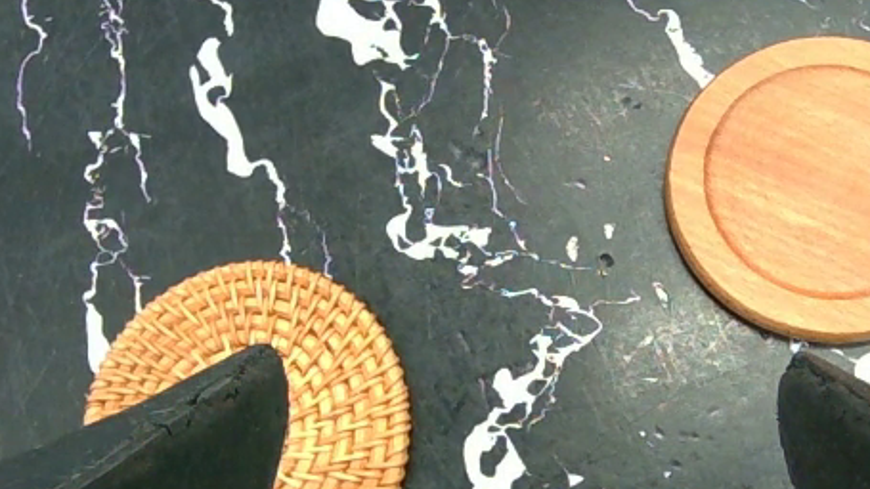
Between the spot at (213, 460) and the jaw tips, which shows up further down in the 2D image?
In the 2D image, the spot at (213, 460) appears further down.

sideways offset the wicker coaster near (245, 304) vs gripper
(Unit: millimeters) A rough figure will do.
Close to 84 millimetres left.

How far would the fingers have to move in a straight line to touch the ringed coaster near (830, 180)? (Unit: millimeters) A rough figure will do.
Roughly 123 millimetres.

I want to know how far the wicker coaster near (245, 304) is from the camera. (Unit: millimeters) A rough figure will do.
That's 240 millimetres.

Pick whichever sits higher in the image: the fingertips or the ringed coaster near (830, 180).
In the image, the ringed coaster near (830, 180) appears higher than the fingertips.

